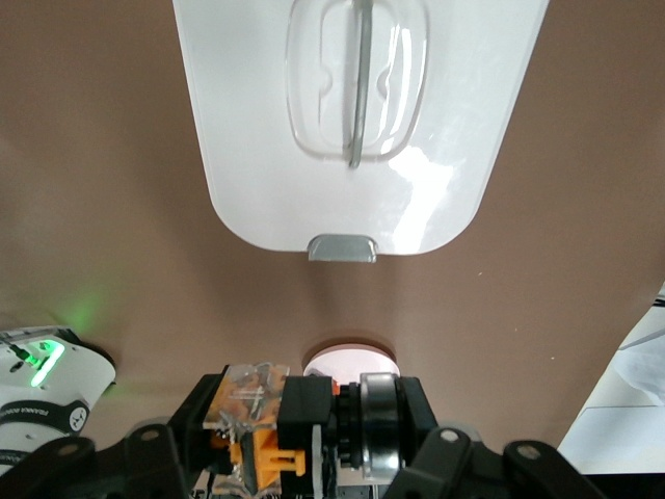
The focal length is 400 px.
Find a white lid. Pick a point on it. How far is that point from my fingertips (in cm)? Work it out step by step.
Where the fingertips would meet: at (310, 406), depth ≈ 16.4 cm
White lid: at (250, 156), depth ≈ 31.7 cm
Ahead = object depth − fingertip depth = 31.7 − 16.4 = 15.3 cm
Right of the fingertips ≈ -5.6 cm
Down from the fingertips ≈ -13.9 cm
Total distance = √(ahead² + right² + down²) = √(15.3² + (-5.6)² + (-13.9)²) = 21.4 cm
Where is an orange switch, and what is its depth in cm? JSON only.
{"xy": [268, 457], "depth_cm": 12.2}
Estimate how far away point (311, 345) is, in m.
0.731
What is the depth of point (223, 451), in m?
0.127
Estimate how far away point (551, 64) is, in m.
0.417
